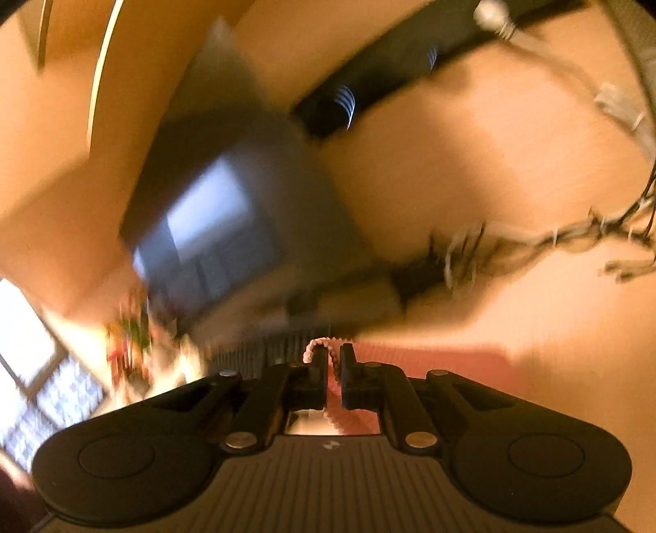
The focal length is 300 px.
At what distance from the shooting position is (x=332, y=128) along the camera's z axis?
448 mm

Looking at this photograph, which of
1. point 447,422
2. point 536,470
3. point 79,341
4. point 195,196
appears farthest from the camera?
point 79,341

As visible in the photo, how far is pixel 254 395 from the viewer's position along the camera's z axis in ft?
0.244

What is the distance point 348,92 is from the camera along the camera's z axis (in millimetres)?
389

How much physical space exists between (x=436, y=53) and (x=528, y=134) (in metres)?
0.159

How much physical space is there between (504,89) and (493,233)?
0.698 ft

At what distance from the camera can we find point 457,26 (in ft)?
0.850

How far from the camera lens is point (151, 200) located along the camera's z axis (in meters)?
0.493

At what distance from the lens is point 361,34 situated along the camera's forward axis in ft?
1.068

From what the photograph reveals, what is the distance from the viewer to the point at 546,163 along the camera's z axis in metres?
0.321

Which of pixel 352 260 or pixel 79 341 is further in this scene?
pixel 79 341

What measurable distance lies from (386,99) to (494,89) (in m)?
0.155

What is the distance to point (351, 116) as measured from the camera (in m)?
0.417

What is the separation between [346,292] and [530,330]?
0.221 meters

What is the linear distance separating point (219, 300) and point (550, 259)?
0.552m

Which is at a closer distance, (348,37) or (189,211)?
(348,37)

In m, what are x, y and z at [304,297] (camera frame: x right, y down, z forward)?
(-0.040, 0.030, 0.418)

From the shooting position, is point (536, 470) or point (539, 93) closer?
point (536, 470)

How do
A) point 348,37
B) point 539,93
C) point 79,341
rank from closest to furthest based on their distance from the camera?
point 539,93 → point 348,37 → point 79,341

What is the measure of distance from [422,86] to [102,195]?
79.0 centimetres

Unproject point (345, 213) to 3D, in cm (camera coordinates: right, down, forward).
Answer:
(1.2, -6.1, 30.3)

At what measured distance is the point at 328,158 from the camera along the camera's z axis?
1.627 feet

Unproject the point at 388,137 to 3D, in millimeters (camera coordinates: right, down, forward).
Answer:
(82, -205, 423)
